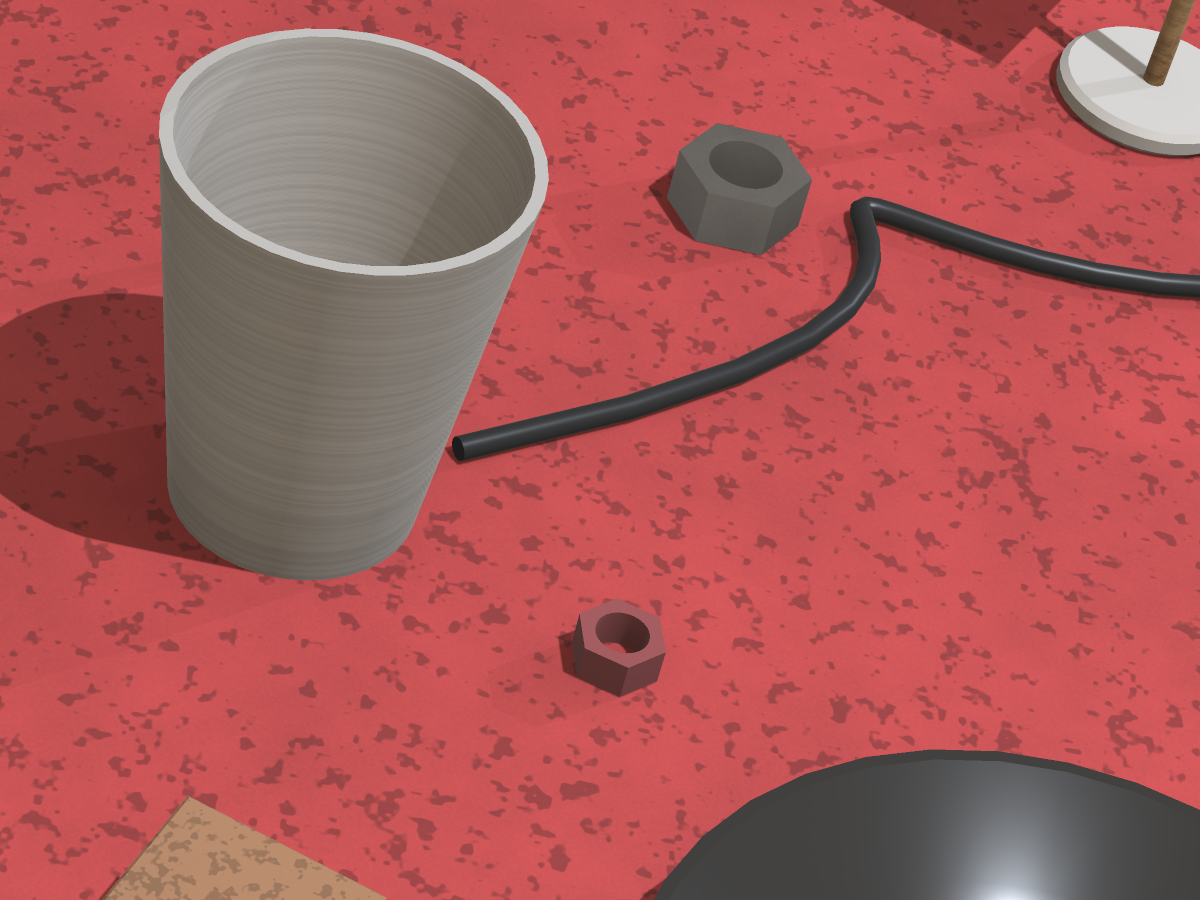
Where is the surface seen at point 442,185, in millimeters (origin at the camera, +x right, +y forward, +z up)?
(-37, 775, 62)

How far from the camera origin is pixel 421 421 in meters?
0.750

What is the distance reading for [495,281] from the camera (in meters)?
0.727

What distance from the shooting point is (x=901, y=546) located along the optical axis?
830 millimetres

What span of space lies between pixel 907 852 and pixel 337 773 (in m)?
0.127

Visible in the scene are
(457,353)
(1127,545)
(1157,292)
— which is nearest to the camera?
(457,353)

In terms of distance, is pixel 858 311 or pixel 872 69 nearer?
pixel 858 311

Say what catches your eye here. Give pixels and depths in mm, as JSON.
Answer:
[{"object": "nut", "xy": [624, 632], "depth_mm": 783}]

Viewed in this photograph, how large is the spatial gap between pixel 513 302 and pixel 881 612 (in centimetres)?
13.3

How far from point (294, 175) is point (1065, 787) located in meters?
0.227

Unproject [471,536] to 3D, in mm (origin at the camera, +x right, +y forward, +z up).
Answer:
(-31, 803, -21)

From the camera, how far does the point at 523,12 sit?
38.03 inches

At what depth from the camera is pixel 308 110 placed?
0.771 metres

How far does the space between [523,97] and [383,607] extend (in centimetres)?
20.9

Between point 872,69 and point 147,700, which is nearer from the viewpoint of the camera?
point 147,700

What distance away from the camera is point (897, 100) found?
0.970m

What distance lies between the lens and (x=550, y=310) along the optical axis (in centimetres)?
87.0

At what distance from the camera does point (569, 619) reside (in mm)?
789
